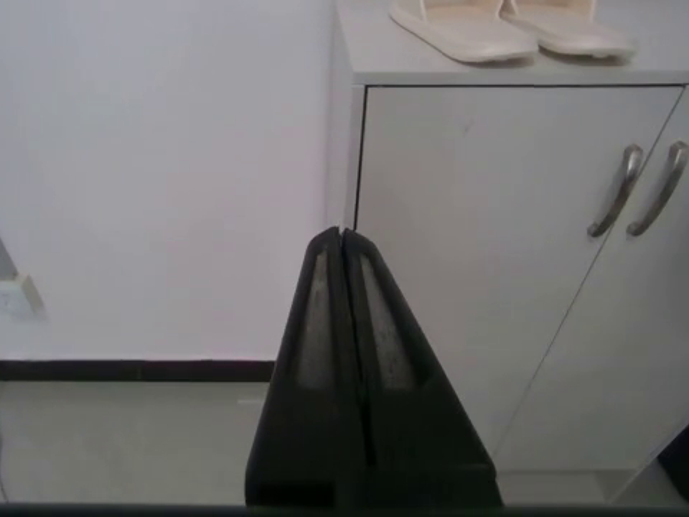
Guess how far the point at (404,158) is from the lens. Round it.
approx. 38 cm
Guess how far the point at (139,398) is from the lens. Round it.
approx. 88 cm
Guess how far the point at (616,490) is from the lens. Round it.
approx. 81 cm
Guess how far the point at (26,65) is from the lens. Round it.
approx. 54 cm
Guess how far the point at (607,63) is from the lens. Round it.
approx. 37 cm
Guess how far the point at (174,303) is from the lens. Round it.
approx. 80 cm
